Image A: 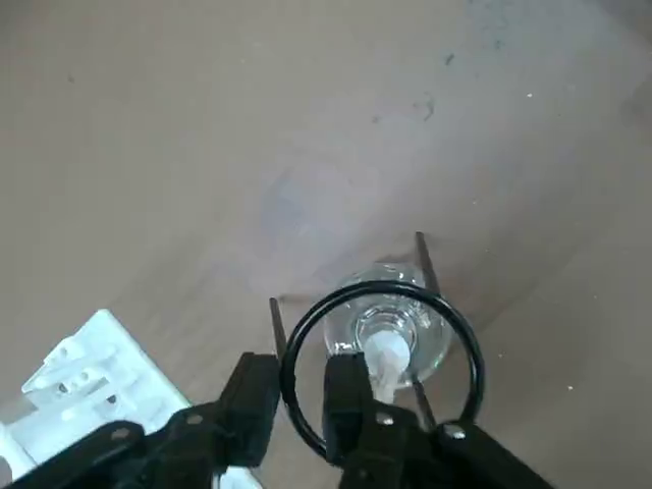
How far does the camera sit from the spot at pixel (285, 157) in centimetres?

28.4 centimeters

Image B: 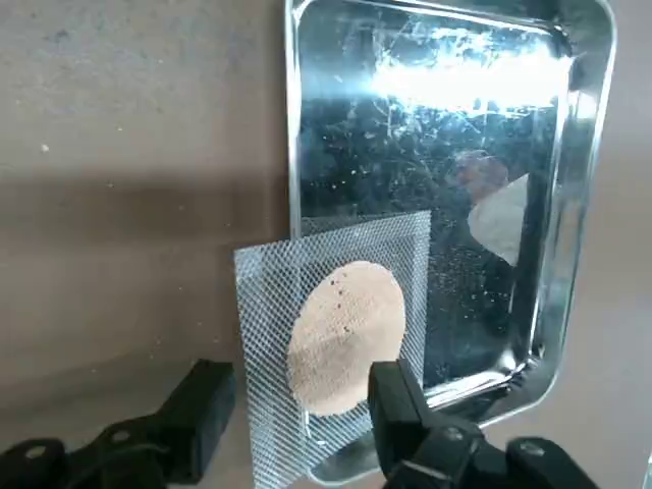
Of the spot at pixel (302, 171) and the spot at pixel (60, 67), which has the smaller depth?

the spot at pixel (60, 67)

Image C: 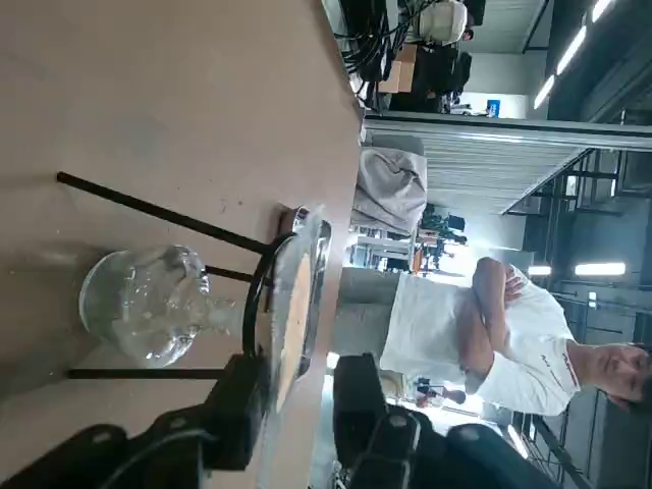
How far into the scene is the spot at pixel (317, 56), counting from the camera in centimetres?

57.3 centimeters

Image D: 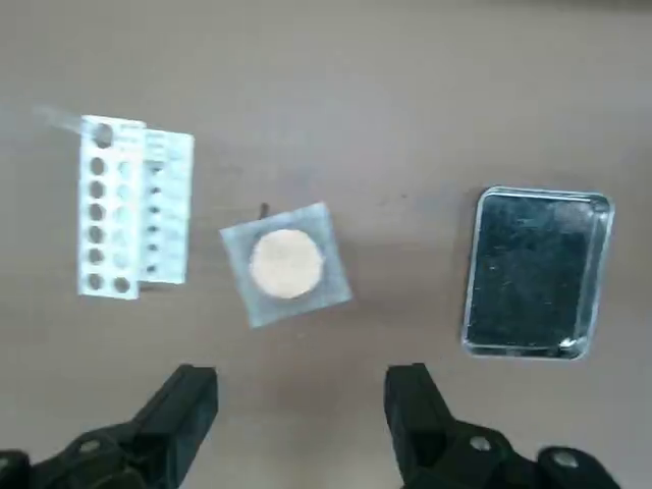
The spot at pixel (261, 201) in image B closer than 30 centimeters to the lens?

yes

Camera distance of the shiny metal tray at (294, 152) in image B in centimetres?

18.1 centimeters

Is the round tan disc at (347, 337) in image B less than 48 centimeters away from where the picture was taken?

yes

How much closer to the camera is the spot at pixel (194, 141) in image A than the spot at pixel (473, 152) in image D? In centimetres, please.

28.2 centimeters

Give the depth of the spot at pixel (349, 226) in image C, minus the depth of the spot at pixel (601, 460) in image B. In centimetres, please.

54.8 centimeters

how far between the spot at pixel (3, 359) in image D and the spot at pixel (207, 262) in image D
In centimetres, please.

35.7 centimeters

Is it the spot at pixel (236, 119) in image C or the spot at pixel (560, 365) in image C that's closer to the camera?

the spot at pixel (236, 119) in image C

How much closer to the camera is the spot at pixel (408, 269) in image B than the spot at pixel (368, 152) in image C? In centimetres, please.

146.2 centimeters

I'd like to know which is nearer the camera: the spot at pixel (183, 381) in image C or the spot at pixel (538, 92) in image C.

the spot at pixel (183, 381) in image C

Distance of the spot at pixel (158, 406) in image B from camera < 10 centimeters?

no

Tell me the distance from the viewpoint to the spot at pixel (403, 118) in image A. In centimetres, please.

27.0 centimeters

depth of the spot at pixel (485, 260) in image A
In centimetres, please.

26.8 centimeters

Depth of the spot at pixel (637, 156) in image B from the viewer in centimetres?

29.9 centimeters

